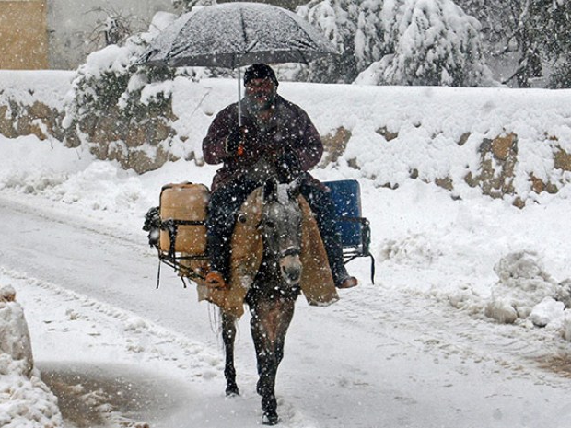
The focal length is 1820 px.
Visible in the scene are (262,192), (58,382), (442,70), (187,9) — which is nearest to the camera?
(262,192)

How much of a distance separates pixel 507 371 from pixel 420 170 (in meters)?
10.5

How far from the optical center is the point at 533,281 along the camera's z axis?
16.1m

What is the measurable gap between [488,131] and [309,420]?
37.3ft

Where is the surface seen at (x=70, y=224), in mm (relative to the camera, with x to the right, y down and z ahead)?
(-2959, 139, 25010)

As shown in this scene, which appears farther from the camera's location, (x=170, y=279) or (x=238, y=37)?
(x=170, y=279)

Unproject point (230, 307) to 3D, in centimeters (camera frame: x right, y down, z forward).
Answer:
(-34, 57, 1114)

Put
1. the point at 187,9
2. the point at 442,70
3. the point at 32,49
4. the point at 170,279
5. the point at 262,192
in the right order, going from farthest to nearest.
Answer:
1. the point at 32,49
2. the point at 187,9
3. the point at 442,70
4. the point at 170,279
5. the point at 262,192

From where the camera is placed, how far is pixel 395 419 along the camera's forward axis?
37.9ft

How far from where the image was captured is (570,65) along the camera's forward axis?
2837cm

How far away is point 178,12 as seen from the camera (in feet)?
141

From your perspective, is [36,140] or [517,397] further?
[36,140]

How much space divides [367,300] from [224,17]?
15.2 feet

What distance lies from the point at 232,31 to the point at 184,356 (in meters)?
2.57

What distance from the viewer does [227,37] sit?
1331 centimetres

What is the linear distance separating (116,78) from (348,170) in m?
7.55

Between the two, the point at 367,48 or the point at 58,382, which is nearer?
the point at 58,382

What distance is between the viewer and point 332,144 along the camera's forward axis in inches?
1029

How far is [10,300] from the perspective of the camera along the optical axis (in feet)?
41.5

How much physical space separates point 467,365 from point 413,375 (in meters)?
0.53

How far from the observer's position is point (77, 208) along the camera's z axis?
2734cm

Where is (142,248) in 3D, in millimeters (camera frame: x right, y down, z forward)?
(-1744, 426, 22151)

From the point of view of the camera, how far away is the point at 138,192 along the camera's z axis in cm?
2749
